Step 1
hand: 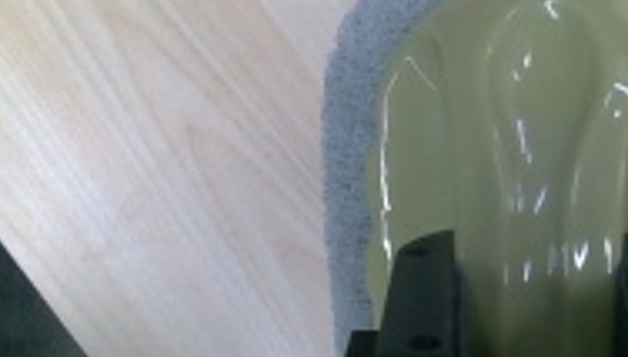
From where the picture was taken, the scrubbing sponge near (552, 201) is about 3.5 inches away.
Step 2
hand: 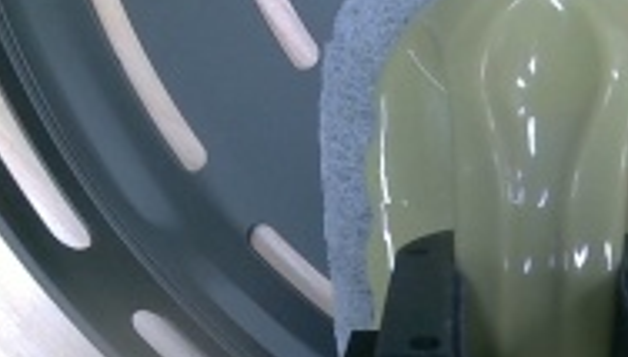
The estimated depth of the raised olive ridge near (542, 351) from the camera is 3.4 inches.
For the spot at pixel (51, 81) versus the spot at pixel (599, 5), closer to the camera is the spot at pixel (599, 5).
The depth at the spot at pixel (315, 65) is 7.5 inches.
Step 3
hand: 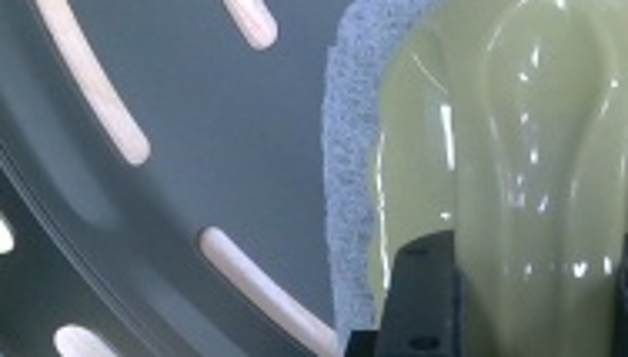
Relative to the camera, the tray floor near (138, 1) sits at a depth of 7.0 inches.
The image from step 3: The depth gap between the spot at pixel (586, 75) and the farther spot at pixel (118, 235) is 3.6 inches.
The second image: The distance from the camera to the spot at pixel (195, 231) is 8.0 inches.
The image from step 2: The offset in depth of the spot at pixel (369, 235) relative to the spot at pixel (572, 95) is 1.6 inches.
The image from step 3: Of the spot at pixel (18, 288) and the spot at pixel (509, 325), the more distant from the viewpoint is the spot at pixel (18, 288).
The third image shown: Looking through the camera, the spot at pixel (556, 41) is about 3.6 inches away.
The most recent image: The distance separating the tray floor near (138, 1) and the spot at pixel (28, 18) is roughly 1.1 inches.
